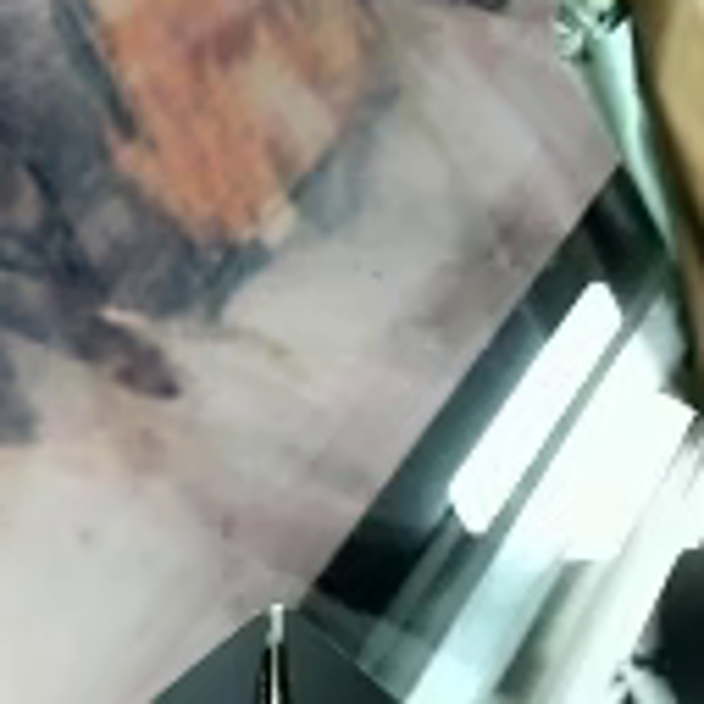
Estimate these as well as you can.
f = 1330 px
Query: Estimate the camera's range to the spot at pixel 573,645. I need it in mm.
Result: ~715 mm
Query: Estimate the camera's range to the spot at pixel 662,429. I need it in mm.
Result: ~821 mm
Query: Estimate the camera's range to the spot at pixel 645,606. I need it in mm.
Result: ~744 mm
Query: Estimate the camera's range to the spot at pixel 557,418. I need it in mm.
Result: ~736 mm
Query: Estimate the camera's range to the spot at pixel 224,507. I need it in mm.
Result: ~544 mm
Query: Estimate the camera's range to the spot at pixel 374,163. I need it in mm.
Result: ~640 mm
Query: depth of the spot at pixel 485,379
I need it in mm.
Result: ~691 mm
